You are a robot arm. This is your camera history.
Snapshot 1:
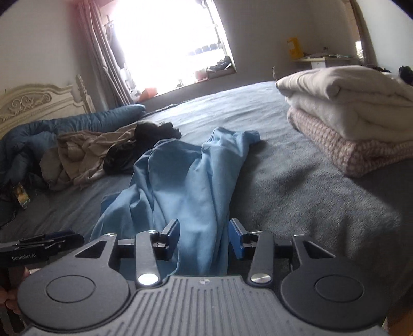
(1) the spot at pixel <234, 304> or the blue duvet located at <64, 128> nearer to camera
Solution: The spot at pixel <234, 304>, by the look of it.
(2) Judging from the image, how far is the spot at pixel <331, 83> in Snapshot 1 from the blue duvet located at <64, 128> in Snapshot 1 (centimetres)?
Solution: They're about 136.4 cm apart.
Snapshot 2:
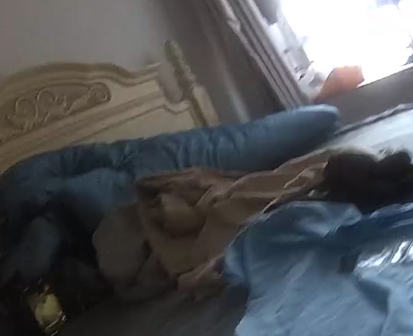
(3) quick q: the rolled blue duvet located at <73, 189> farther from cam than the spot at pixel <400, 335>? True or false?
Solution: true
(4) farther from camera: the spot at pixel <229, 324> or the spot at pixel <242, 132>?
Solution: The spot at pixel <242, 132> is the more distant one.
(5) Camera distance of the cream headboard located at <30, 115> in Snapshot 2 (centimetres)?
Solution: 164.3 cm or so.
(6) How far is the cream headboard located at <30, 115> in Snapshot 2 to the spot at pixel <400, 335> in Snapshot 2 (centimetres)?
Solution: Roughly 159.8 cm in a straight line.
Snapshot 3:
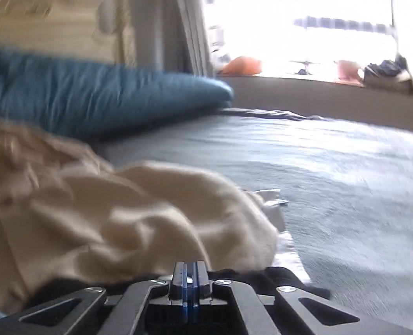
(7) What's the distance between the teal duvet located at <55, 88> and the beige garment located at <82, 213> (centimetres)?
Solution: Straight line: 57.0 cm.
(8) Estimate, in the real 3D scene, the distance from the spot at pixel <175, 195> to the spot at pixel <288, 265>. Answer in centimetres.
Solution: Straight line: 15.5 cm.
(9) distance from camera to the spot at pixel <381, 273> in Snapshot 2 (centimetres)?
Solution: Looks like 43.0 cm.
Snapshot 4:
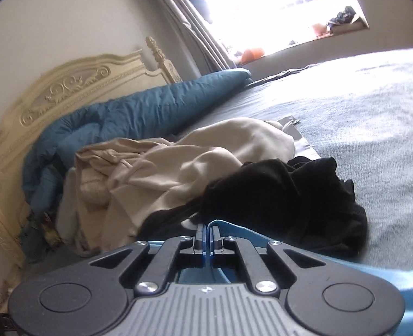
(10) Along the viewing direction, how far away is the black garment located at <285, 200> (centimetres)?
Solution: 17.6 cm from the camera.
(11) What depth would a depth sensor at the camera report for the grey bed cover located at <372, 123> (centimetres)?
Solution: Estimated at 25.9 cm.
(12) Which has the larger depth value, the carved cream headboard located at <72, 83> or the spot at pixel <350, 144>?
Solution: It would be the carved cream headboard located at <72, 83>.
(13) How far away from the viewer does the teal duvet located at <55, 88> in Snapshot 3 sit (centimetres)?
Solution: 70.9 cm from the camera.
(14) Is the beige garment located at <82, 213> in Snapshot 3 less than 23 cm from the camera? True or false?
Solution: false
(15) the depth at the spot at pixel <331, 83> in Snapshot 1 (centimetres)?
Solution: It's roughly 18.3 cm from the lens.
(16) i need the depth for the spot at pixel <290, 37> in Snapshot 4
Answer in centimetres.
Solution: 176.2 cm.
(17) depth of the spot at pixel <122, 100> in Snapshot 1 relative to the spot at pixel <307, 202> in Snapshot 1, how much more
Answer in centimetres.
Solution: Depth difference is 184.7 cm.
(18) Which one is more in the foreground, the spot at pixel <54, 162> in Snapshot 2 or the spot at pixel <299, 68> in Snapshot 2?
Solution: The spot at pixel <54, 162> in Snapshot 2 is closer.
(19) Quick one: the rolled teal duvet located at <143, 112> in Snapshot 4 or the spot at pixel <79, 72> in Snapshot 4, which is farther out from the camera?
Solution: The spot at pixel <79, 72> in Snapshot 4, by depth.
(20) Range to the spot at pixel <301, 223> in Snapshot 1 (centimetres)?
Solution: It's roughly 21.2 cm from the lens.
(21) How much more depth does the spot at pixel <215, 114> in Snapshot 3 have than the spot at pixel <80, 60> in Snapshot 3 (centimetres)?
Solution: Something like 21.6 cm.
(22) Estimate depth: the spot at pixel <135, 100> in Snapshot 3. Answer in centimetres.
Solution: 89.1 cm from the camera.
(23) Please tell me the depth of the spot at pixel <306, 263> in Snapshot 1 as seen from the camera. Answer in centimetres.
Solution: Looks like 6.0 cm.
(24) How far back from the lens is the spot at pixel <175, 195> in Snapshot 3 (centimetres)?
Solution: Close to 34.5 cm.
